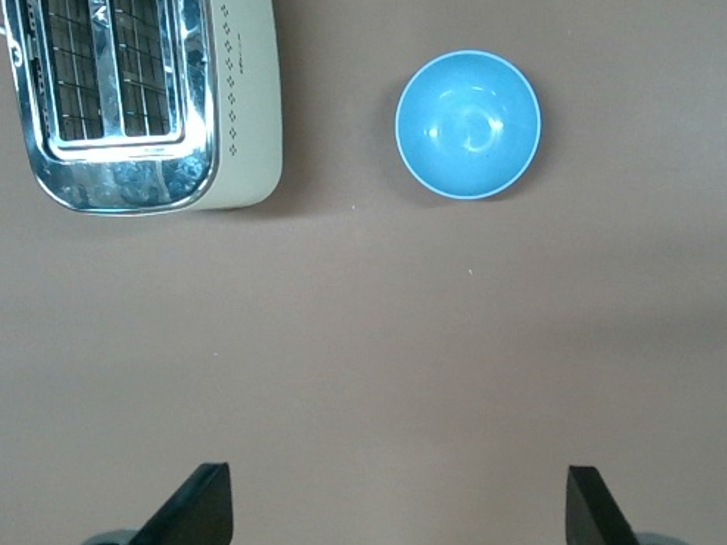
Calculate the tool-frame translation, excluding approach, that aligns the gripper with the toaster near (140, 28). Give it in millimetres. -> 220 millimetres to the left, then 237 millimetres up
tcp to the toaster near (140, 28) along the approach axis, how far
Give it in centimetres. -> 29.9 centimetres
